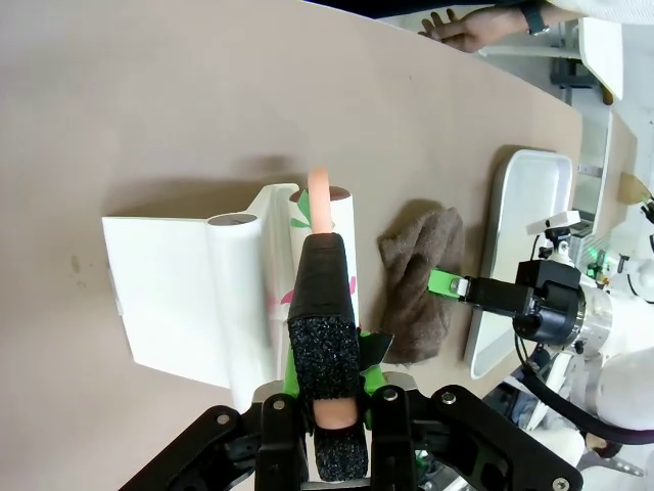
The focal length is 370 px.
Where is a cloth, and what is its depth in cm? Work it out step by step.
Pixel: (416, 316)
Edge pixels: (421, 215), (421, 360)
Apparent size = 360 - 215 = 145 px
True size: about 14.7 cm
Distance = focal length * true size / apparent size = 370 * 14.7 / 145 = 37.5 cm
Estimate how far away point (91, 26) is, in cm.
14.5
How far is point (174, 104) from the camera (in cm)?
19.7
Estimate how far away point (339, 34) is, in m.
0.249
